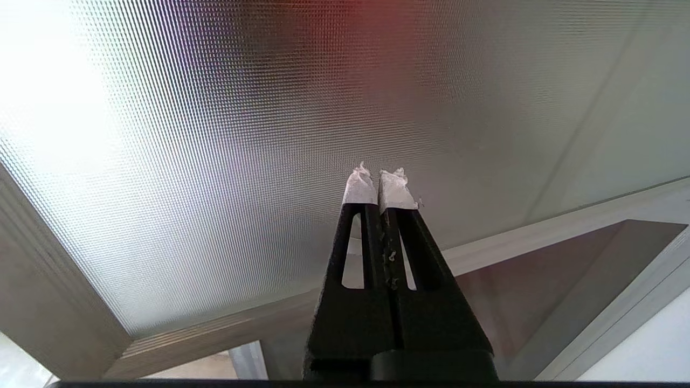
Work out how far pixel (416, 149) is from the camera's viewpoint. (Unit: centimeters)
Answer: Its depth is about 37.9cm.
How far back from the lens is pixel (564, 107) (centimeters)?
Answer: Depth: 41.2cm.
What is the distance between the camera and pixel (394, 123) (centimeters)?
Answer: It's about 35.7cm away.
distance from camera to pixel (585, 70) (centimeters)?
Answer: 38.5cm, roughly.
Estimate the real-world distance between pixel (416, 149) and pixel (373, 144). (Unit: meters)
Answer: They're about 0.049m apart.
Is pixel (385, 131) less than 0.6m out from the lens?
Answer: yes
